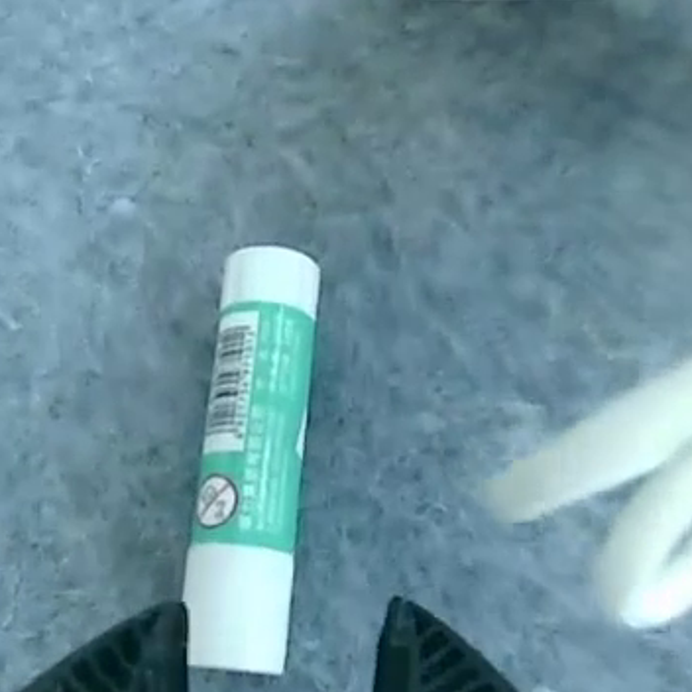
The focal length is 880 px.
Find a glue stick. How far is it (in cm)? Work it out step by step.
Position in the image: (260, 451)
Edge pixels: (230, 671), (268, 246)
Span in the image = sqrt((268 - 230)^2 + (671 - 246)^2) = 427 px
Real span: about 8.2 cm
Depth = focal length * real span / span in the image = 880 * 8.2 / 427 = 16.9 cm
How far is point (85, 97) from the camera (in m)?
0.21
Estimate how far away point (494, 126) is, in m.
0.19
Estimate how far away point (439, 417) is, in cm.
17.3
